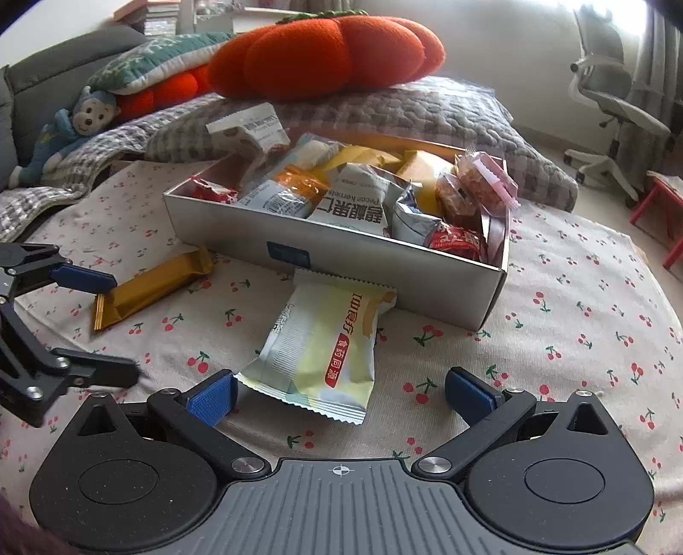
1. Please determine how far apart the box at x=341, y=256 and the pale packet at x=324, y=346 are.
2.2 in
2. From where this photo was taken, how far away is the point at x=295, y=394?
5.3 in
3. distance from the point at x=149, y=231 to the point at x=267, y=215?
7.0 in
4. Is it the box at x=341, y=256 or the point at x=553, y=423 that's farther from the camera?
The box at x=341, y=256
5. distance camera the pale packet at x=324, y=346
6.0 in
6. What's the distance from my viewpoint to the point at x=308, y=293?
6.9 in
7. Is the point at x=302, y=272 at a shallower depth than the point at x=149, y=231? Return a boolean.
True
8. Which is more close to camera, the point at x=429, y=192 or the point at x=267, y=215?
The point at x=267, y=215
